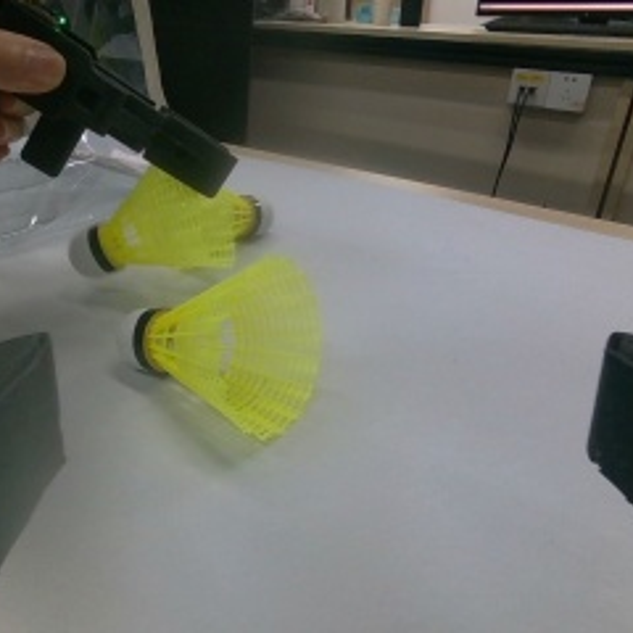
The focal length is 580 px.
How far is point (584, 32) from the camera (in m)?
1.510
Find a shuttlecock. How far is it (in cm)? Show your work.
Pixel: (233, 341)
Edge pixels: (197, 394), (279, 259)
Apparent size = √((279 - 197)² + (394 - 259)²) = 158 px
Physical size ≈ 5.7 cm
Depth = focal length · physical size / apparent size = 580 · 5.7 / 158 = 20.9 cm
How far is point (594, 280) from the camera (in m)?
0.327
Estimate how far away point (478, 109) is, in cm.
165.9
